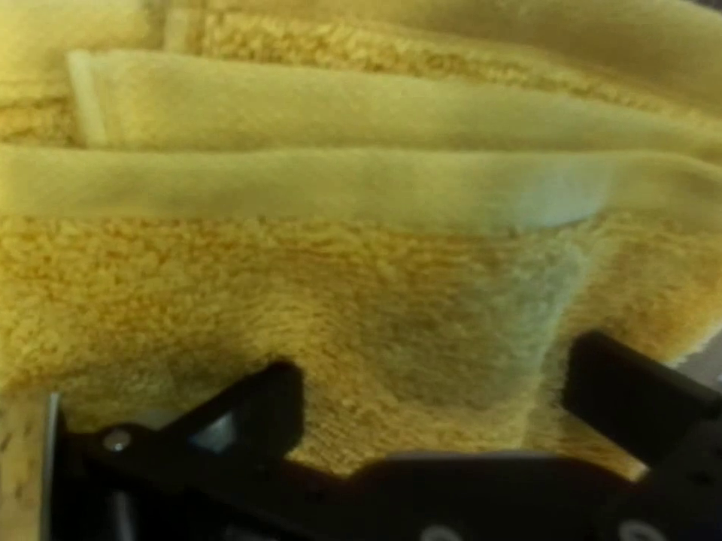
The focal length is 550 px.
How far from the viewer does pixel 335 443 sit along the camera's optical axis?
0.144 m

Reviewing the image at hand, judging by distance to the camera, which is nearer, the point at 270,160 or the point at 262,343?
the point at 270,160

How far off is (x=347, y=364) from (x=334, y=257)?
0.031 metres

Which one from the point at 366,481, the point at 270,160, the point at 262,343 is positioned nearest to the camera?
the point at 366,481

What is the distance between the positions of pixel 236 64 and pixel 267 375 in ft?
0.215

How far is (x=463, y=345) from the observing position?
134 mm

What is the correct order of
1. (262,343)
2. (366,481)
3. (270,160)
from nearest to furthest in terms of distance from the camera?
(366,481) → (270,160) → (262,343)

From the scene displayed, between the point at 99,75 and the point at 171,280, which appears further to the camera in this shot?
the point at 171,280

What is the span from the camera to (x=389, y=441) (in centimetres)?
14.7

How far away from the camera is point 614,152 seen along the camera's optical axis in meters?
0.124

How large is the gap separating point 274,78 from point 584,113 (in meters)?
0.065

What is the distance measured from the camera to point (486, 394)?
0.466 ft

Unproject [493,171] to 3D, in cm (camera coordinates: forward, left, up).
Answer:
(11.7, -2.7, 2.1)

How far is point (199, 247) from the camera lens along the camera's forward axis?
0.370 feet

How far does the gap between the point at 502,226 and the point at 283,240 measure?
0.047 meters

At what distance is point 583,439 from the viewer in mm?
154

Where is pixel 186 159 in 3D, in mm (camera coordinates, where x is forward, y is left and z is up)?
(104, 34, 21)

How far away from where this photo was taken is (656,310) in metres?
0.144

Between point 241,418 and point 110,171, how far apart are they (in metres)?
0.055

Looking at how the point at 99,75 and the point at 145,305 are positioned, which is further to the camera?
the point at 145,305

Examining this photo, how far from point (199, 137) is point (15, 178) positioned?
34 millimetres

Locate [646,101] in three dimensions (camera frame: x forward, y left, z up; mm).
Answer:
(124, -61, 36)

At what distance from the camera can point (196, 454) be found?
88 millimetres
